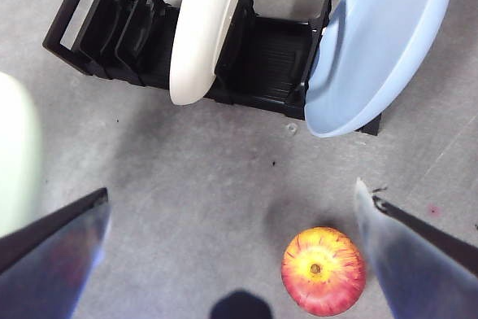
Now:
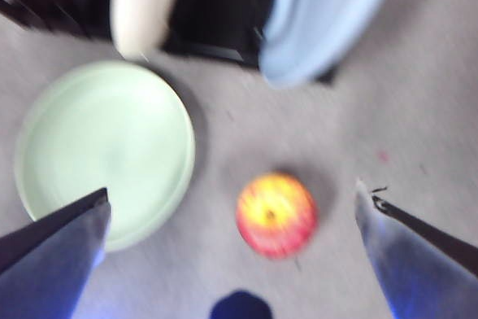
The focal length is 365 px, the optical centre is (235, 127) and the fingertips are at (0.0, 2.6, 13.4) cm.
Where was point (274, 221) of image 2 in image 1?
[320, 275]
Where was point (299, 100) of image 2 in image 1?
[344, 150]
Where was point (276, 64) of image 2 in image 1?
[320, 113]
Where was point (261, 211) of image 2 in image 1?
[306, 263]
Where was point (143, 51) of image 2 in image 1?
[192, 97]
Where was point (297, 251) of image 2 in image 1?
[344, 308]
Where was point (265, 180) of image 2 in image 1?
[310, 232]
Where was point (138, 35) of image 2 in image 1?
[189, 82]
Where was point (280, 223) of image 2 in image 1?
[325, 277]
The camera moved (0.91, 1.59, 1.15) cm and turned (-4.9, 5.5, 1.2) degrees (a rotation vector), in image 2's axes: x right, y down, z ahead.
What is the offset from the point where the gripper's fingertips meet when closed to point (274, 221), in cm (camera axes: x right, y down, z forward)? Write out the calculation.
Same point in image 1: (320, 275)
Lens distortion: small
With the camera's turn undone = (320, 275) rotated by (4.9, -5.5, -1.2) degrees = (284, 236)
Shift in y = 236 − 221 = 15 px
Pixels from centre = 236 − 127 = 109 px
Depth = (focal length × move down − pixels from centre × move ahead) ÷ shift = (365 × 1.59 − 109 × 1.15) ÷ 15 = (580.35 − 125.35) ÷ 15 = 455 ÷ 15 = 30.3 cm
Right of the camera = (x − centre x) × depth ÷ focal length = (274 − 235) × 30.3 ÷ 365 = 3.2 cm
Down from the camera = (y − centre y) × depth ÷ focal length = (221 − 127) × 30.3 ÷ 365 = 7.8 cm
From the fingertips = (right, down, depth) − fingertips = (3.2, 7.8, 30.3) − (0.0, 2.6, 13.4) = (3.2, 5.2, 16.9) cm
Is that point where the fingertips would close? no
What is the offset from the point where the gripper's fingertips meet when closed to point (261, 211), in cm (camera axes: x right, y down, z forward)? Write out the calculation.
Same point in image 1: (306, 263)
Lens distortion: small
With the camera's turn undone = (306, 263) rotated by (4.9, -5.5, -1.2) degrees = (271, 226)
Shift in y = 226 − 211 = 15 px
Pixels from centre = 226 − 127 = 99 px
Depth = (focal length × move down − pixels from centre × move ahead) ÷ shift = (365 × 1.59 − 99 × 1.15) ÷ 15 = (580.35 − 113.85) ÷ 15 = 466.5 ÷ 15 = 31.1 cm
Right of the camera = (x − centre x) × depth ÷ focal length = (261 − 235) × 31.1 ÷ 365 = 2.2 cm
Down from the camera = (y − centre y) × depth ÷ focal length = (211 − 127) × 31.1 ÷ 365 = 7.2 cm
From the fingertips = (right, down, depth) − fingertips = (2.2, 7.2, 31.1) − (0.0, 2.6, 13.4) = (2.2, 4.6, 17.7) cm
Is that point where the fingertips would close? no
